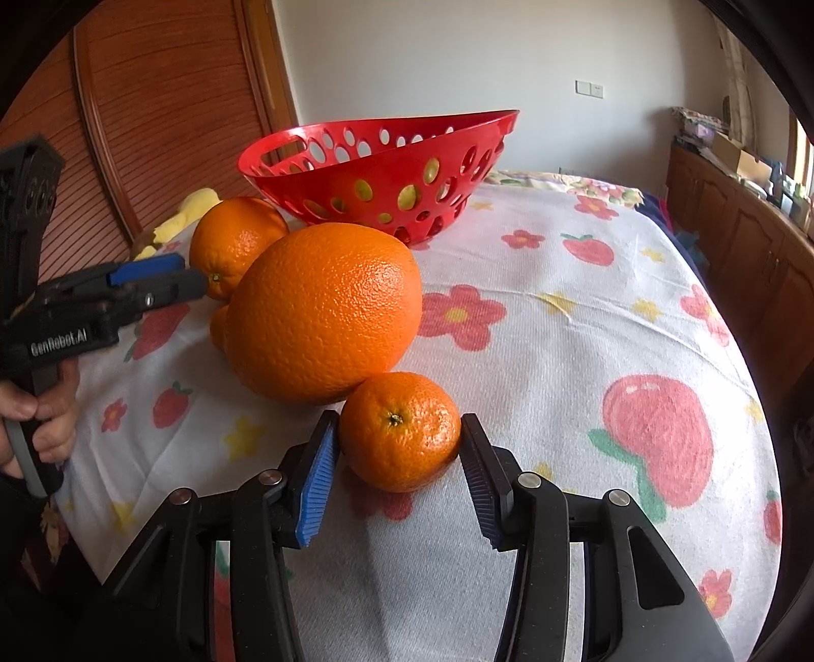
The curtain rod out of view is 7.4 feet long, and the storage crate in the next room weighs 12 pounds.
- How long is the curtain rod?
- The curtain rod is 7.4 feet long.
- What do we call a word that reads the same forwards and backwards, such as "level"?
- A palindrome
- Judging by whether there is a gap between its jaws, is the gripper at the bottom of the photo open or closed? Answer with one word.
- Open
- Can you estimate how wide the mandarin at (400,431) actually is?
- 4.1 cm
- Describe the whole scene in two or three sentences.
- A black gripper with ridged pads reaches over a table covered with a white cloth printed with flowers and fruit. Several orange citrus fruits of different sizes sit on the cloth in front of a red basket with holes, and a hand holds a second gripper on the left. Behind the table are a pale wall, a brown wooden door or panel and a row of wooden cabinets.
